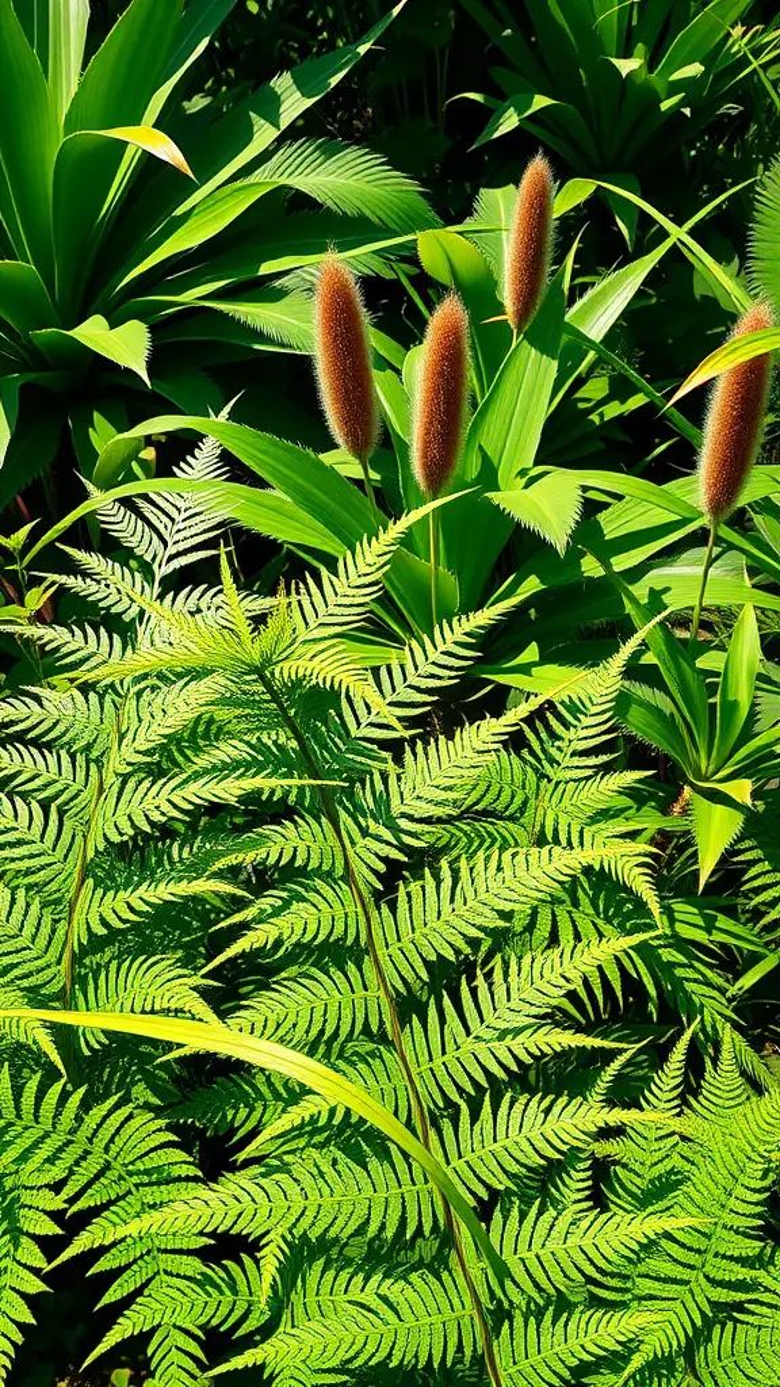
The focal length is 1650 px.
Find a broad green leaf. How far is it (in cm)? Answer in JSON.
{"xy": [503, 449], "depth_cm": 135.1}
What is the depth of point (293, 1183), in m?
0.851
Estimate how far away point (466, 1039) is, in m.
0.901
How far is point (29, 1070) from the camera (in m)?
0.938
